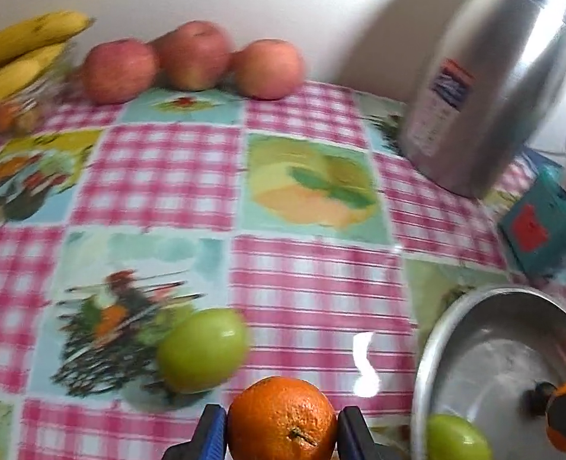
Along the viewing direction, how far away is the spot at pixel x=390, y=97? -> ~44.7 cm.
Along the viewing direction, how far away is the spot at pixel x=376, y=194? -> ~30.8 cm.
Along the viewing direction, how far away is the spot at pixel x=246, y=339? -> ~17.9 cm.
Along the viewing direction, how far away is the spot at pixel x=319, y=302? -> ~23.3 cm.
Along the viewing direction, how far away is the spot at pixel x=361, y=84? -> ~43.5 cm.
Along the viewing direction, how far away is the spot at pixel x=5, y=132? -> ~28.8 cm.
